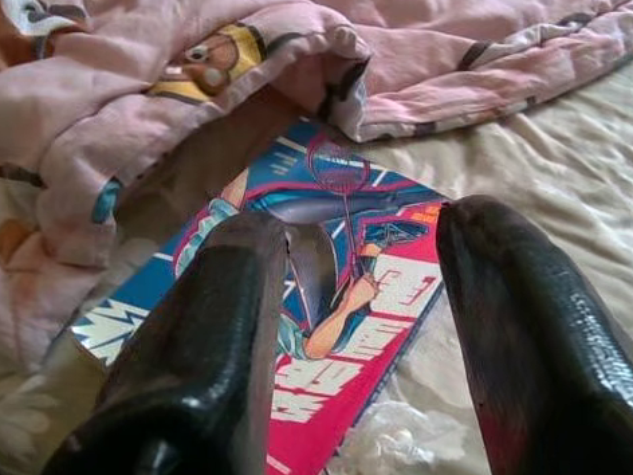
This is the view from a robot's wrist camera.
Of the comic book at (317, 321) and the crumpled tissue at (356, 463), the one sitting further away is the comic book.
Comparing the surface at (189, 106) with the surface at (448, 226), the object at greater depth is the surface at (189, 106).
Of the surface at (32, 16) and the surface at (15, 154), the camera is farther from the surface at (32, 16).
